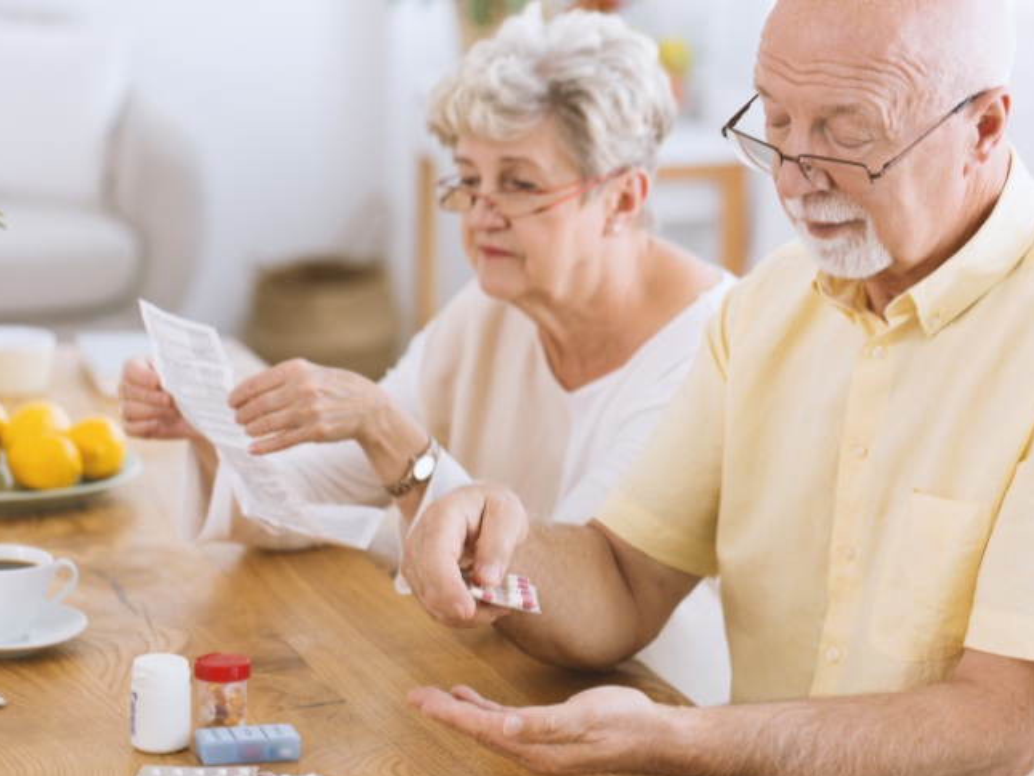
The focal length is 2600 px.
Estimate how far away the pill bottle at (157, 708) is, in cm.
200.0
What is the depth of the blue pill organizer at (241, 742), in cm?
199.6
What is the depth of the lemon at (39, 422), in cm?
261.5
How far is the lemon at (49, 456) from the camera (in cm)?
254.0
